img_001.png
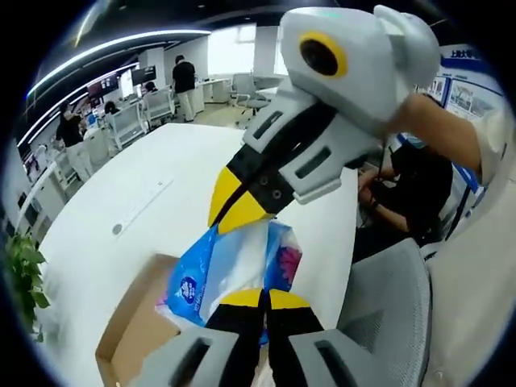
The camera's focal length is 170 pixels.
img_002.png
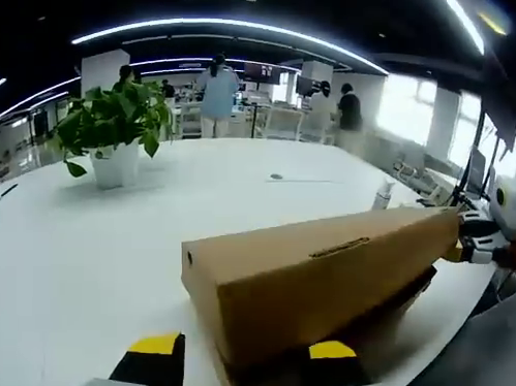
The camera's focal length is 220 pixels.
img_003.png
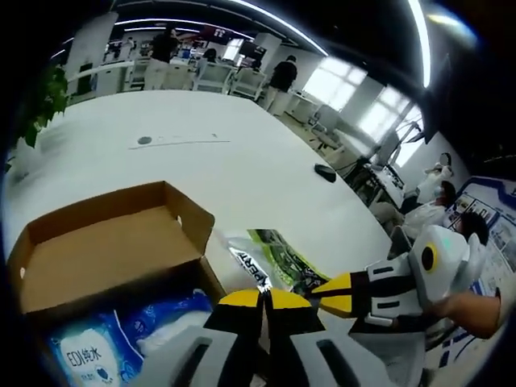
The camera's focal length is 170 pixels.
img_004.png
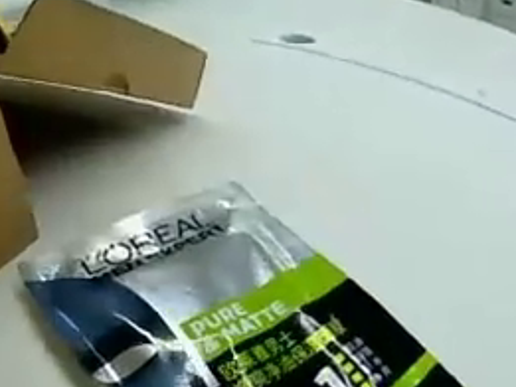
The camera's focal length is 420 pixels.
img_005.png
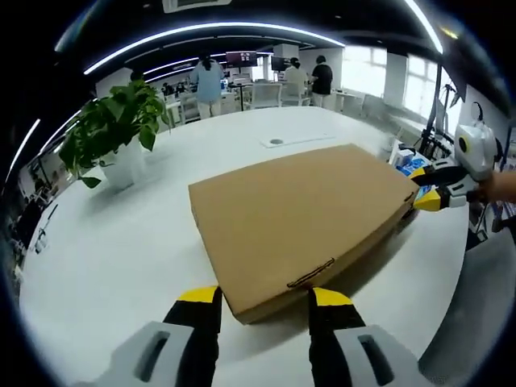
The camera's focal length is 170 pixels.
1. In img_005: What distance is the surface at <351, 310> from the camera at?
From the lens, the surface at <351, 310> is about 2.9 inches away.
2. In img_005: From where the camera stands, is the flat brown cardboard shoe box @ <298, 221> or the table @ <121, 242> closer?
The nearer to the camera, of the flat brown cardboard shoe box @ <298, 221> and the table @ <121, 242>, is the flat brown cardboard shoe box.
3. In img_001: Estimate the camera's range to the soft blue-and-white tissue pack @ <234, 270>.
The camera sees the soft blue-and-white tissue pack @ <234, 270> at a depth of 4.8 inches.
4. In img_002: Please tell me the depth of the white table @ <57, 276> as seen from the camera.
The white table @ <57, 276> is at a depth of 8.7 inches.
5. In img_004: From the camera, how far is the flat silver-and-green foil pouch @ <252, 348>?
The z-distance from the camera to the flat silver-and-green foil pouch @ <252, 348> is 5.5 inches.
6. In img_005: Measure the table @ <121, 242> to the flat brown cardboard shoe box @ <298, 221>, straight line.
Going straight from the table @ <121, 242> to the flat brown cardboard shoe box @ <298, 221> covers 12.7 inches.
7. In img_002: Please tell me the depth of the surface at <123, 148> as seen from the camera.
The range from the camera to the surface at <123, 148> is 19.1 inches.
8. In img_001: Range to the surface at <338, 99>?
Seen from the camera, the surface at <338, 99> lies at a depth of 2.9 inches.
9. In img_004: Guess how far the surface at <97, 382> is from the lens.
The surface at <97, 382> has a depth from the camera of 4.8 inches.
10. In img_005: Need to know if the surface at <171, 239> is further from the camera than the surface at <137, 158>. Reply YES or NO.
NO.
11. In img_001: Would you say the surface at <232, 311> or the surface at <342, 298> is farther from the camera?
Of the pair the surface at <232, 311> and the surface at <342, 298>, the one farther out is the surface at <342, 298>.
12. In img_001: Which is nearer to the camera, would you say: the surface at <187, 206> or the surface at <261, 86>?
Checking the surface at <187, 206> against the surface at <261, 86>, the one with less depth is the surface at <187, 206>.
